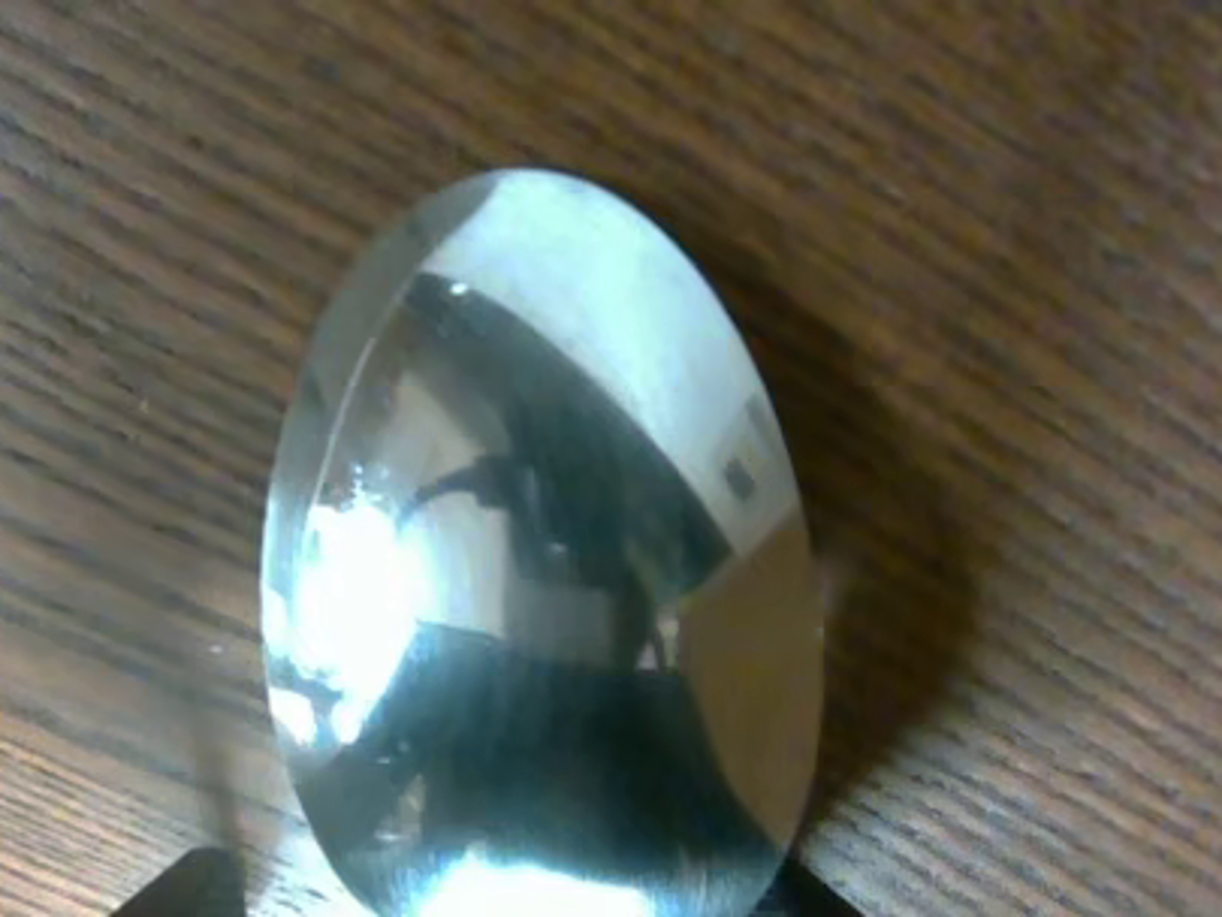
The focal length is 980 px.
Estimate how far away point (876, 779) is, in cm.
8.9
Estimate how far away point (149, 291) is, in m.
0.073
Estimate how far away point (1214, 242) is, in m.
0.067
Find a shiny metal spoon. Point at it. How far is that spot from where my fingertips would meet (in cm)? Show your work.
Where the fingertips would meet: at (475, 898), depth ≈ 9.5 cm
Shiny metal spoon: at (541, 622), depth ≈ 7.0 cm
Forward = object depth − fingertip depth = 7.0 − 9.5 = -2.5 cm
Right of the fingertips ≈ 0.5 cm
Down from the fingertips ≈ -2.9 cm
Straight-line distance = √(forward² + right² + down²) = √((-2.5)² + 0.5² + (-2.9)²) = 3.9 cm
